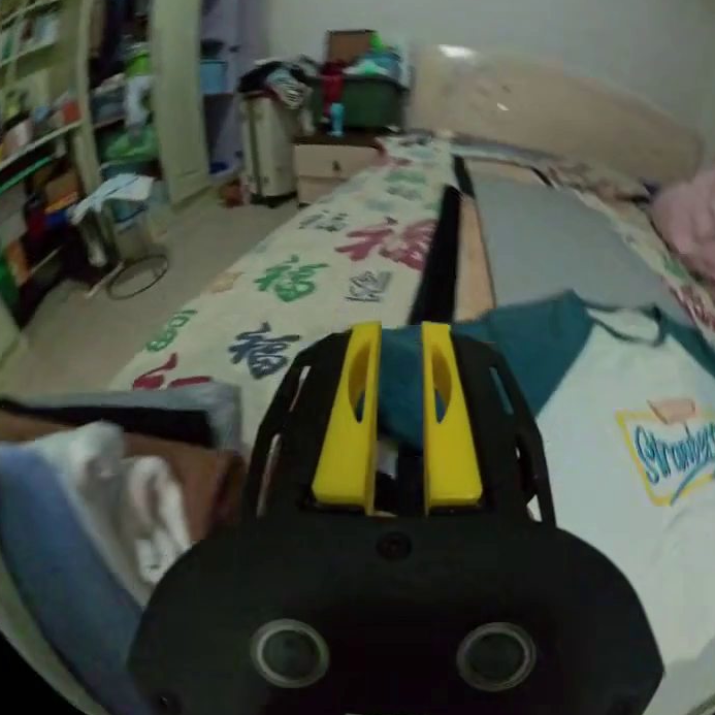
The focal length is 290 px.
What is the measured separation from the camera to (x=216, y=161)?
192.5 cm

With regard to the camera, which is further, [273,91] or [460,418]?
[273,91]

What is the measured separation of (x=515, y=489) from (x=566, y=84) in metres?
1.979

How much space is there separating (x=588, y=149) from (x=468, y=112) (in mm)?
748

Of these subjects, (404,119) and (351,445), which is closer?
(351,445)

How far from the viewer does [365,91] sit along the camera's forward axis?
41.89 inches

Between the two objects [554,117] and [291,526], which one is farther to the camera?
[554,117]

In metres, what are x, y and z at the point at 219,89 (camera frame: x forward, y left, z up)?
(1.347, 1.068, 1.785)

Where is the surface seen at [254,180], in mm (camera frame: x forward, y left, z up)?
(1606, 710, 1111)

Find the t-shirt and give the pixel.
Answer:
[665,525]

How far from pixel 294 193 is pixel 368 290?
68.27 inches

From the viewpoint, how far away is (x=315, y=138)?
4.050 ft

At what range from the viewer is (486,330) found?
1.031ft

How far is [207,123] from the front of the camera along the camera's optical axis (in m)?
1.614

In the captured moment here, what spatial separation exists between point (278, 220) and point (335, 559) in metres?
1.811

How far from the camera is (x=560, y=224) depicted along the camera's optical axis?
21.71 inches

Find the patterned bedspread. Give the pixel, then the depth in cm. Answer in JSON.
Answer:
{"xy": [315, 279], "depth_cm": 41.1}

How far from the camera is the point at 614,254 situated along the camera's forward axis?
0.458 m

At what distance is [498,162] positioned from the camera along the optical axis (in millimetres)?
1001
